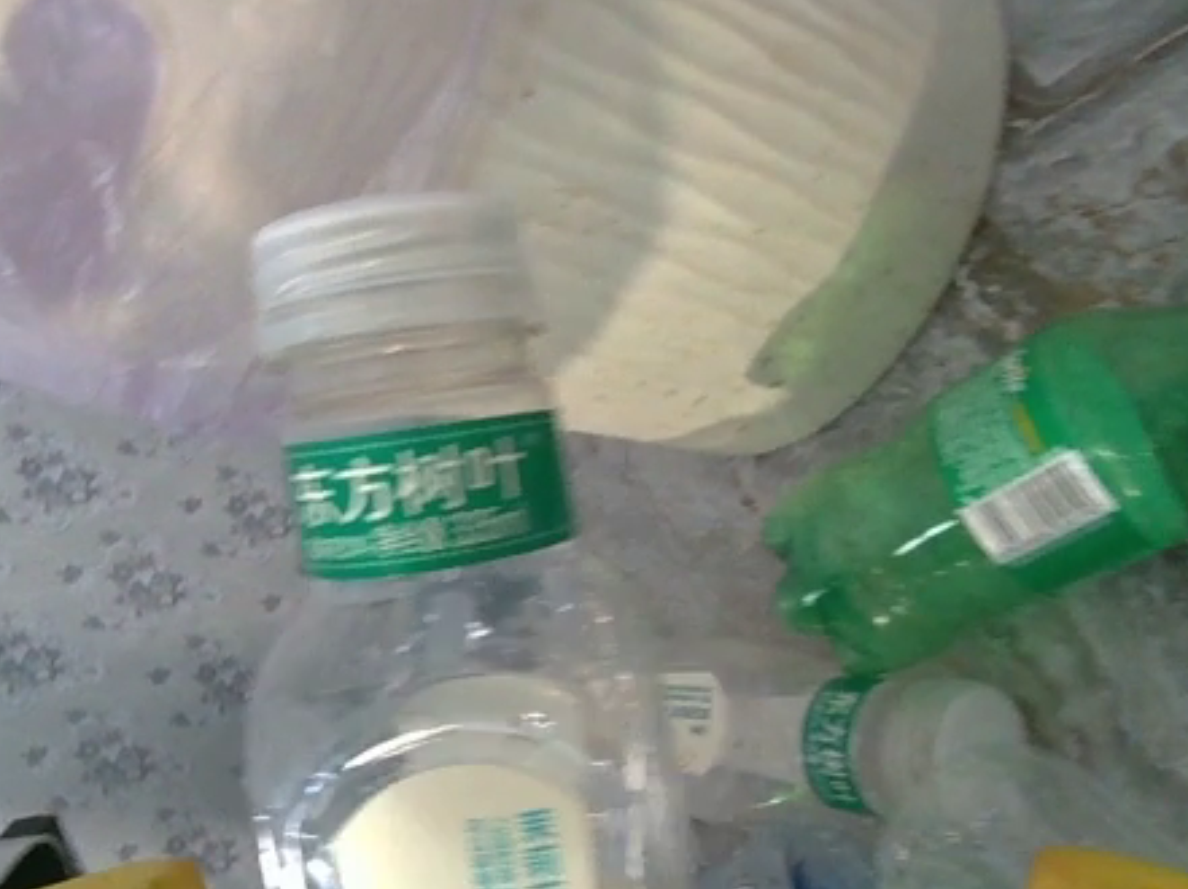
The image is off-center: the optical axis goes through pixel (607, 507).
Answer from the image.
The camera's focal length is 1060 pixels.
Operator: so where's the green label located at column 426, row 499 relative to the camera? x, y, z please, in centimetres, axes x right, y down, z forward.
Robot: (-2.3, -0.1, 13.7)
